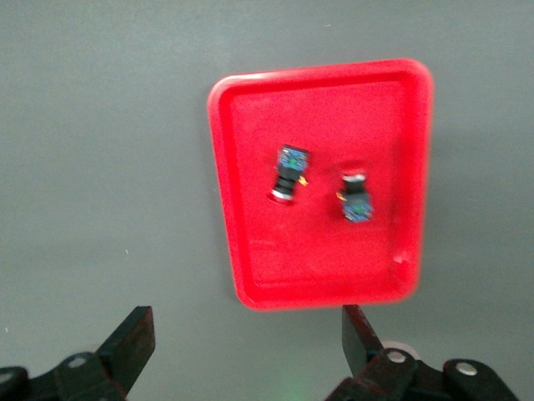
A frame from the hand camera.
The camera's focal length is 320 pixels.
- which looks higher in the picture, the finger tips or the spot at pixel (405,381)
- In the picture, the finger tips appear higher than the spot at pixel (405,381).
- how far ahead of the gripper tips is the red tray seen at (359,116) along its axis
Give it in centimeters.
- Roughly 26.2 centimeters.
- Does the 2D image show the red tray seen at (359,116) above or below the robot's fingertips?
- In the 2D image, the red tray seen at (359,116) is above the robot's fingertips.
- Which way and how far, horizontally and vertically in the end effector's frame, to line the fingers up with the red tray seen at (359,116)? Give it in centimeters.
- It's 12.4 centimeters to the right and 15.2 centimeters up in the gripper's frame.
